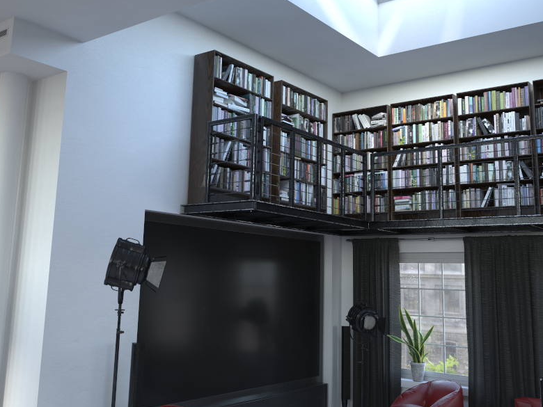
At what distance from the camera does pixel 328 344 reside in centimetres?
841

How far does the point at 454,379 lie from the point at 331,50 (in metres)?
4.28

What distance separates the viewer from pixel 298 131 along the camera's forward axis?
6.39 metres

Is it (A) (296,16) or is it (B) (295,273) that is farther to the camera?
(B) (295,273)

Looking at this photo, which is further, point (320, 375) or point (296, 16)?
point (320, 375)

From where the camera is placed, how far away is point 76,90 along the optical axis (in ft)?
17.4

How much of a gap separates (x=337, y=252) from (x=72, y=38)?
4.78 metres

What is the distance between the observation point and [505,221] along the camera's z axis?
651cm

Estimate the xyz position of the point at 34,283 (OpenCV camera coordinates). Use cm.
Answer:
(-197, 66, 514)

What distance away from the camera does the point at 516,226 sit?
7.29 meters

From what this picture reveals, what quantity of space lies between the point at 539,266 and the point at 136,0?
5240mm

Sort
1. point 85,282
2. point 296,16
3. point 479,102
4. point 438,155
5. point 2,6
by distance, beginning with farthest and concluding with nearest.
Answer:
point 479,102 → point 438,155 → point 296,16 → point 85,282 → point 2,6

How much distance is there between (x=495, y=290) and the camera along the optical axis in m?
7.30

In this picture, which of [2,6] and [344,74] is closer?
[2,6]

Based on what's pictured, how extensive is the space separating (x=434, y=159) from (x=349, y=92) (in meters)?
1.83

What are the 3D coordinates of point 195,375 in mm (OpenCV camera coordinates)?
(-788, 1768, 6483)

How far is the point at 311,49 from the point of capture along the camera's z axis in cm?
729

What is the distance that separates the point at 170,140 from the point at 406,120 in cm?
337

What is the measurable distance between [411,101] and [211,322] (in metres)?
3.82

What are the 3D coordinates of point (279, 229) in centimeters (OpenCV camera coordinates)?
(10, 32, 778)

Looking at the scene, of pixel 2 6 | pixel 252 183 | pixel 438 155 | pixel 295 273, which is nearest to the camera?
pixel 2 6

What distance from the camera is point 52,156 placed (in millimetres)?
5216

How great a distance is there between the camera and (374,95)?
868 centimetres
